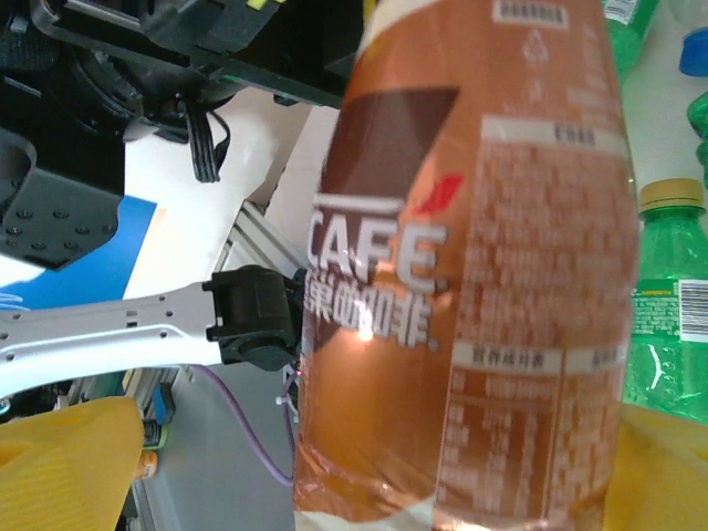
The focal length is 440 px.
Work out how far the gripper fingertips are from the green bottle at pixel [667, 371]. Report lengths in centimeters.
The gap is 20.1 centimetres.

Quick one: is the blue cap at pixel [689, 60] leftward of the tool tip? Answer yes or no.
no

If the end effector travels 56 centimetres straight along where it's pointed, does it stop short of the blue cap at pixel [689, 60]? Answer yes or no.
no

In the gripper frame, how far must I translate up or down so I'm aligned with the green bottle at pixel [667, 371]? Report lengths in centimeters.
You'd move 7.3 centimetres down.

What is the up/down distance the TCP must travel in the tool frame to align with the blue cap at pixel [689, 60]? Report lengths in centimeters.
Approximately 6.6 centimetres up.

